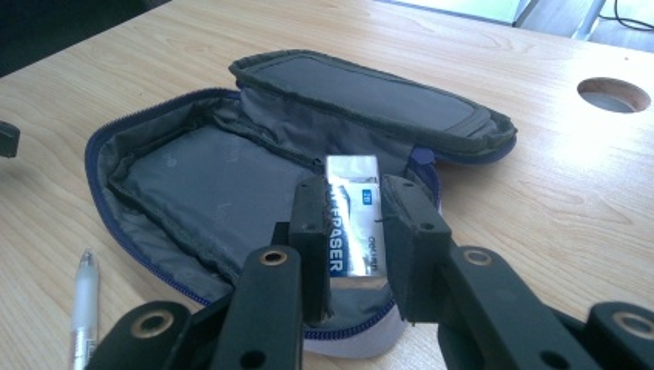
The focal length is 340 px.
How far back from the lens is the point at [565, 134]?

24.7 centimeters

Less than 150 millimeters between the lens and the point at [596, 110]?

no

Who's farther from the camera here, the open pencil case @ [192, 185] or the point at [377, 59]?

the point at [377, 59]

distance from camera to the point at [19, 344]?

17.9 centimeters

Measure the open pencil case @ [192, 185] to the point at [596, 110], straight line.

31.2 centimeters

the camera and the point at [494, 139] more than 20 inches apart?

no

